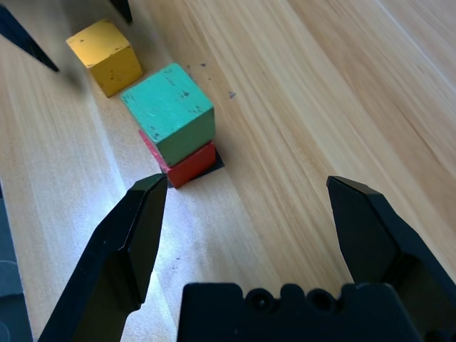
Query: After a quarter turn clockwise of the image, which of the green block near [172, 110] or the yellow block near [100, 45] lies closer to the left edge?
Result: the green block
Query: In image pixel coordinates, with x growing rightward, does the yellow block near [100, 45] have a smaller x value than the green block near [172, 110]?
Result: yes
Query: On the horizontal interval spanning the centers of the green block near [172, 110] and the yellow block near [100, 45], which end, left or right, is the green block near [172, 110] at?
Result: right
